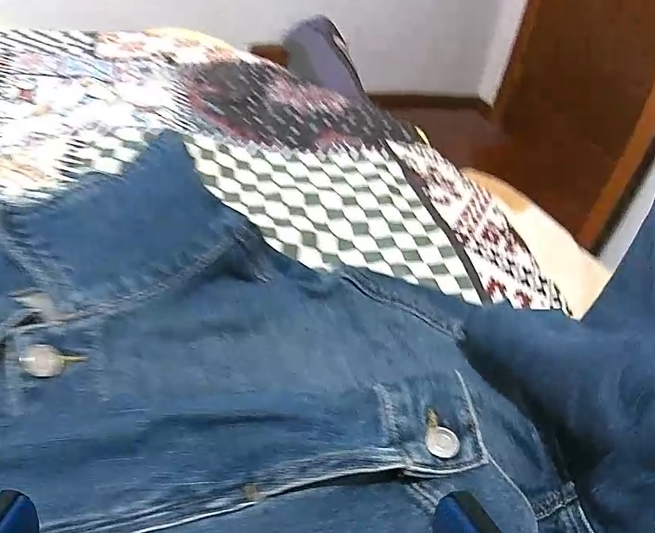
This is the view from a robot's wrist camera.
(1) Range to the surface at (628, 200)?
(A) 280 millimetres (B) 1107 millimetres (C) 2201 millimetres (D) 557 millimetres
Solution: (B) 1107 millimetres
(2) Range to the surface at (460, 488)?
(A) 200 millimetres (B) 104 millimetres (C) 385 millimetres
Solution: (A) 200 millimetres
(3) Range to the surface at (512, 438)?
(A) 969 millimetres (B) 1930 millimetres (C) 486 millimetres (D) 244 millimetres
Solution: (D) 244 millimetres
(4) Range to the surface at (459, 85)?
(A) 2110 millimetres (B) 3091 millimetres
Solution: (A) 2110 millimetres
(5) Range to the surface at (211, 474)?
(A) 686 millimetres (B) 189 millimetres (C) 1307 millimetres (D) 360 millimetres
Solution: (B) 189 millimetres
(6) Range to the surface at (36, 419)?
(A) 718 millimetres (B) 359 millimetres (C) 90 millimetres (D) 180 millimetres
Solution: (D) 180 millimetres
